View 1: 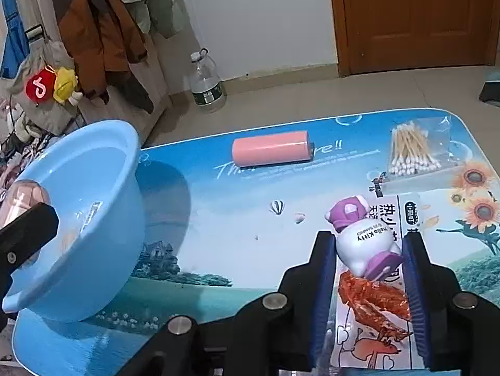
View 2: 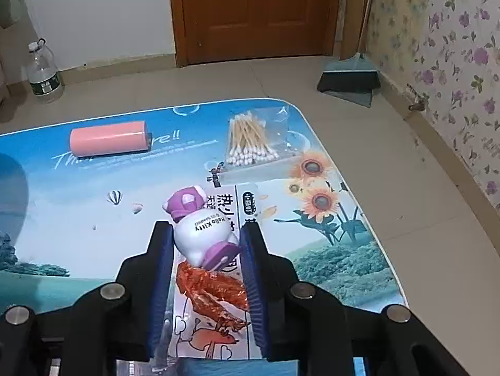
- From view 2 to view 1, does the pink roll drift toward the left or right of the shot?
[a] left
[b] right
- [b]
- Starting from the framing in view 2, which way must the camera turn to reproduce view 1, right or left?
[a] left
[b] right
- [a]
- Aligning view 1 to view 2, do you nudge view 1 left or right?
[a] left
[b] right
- [a]
